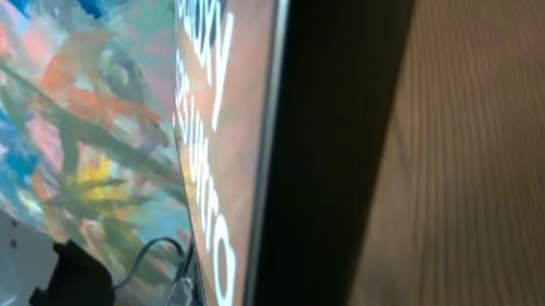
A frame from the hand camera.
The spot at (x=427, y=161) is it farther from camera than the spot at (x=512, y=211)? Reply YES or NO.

YES.

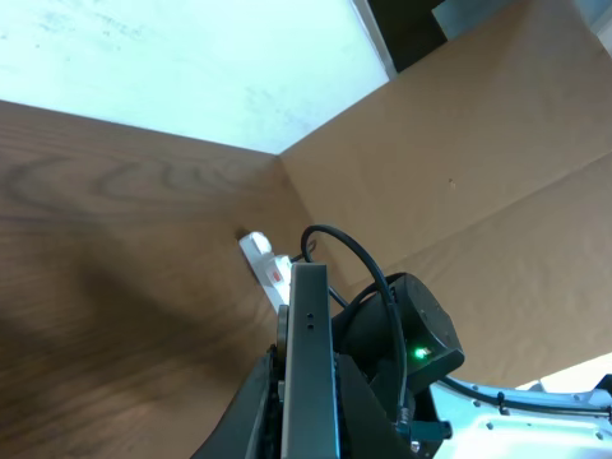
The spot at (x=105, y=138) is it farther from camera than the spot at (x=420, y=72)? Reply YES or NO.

NO.

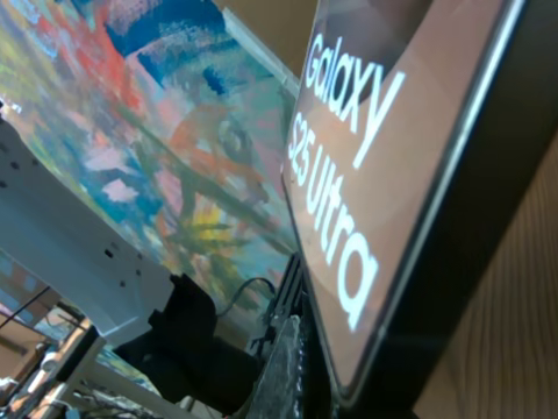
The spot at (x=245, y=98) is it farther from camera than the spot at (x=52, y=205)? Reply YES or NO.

YES.

